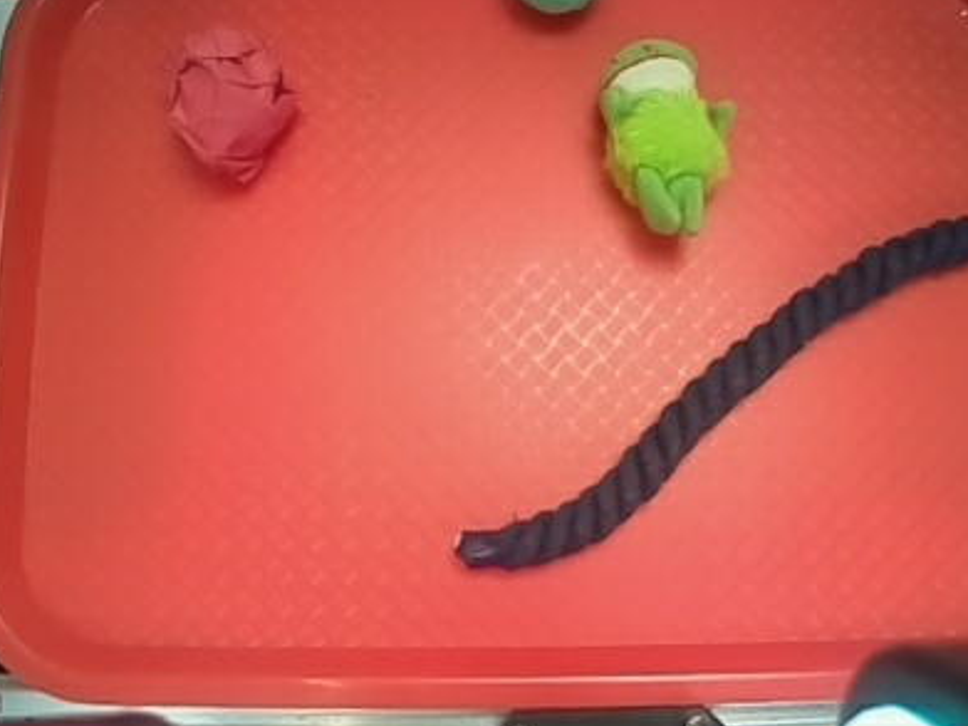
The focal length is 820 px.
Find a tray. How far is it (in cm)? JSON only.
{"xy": [283, 650], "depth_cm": 28.4}
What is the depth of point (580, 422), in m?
0.295
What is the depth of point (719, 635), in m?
0.288
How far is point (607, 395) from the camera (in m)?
0.296
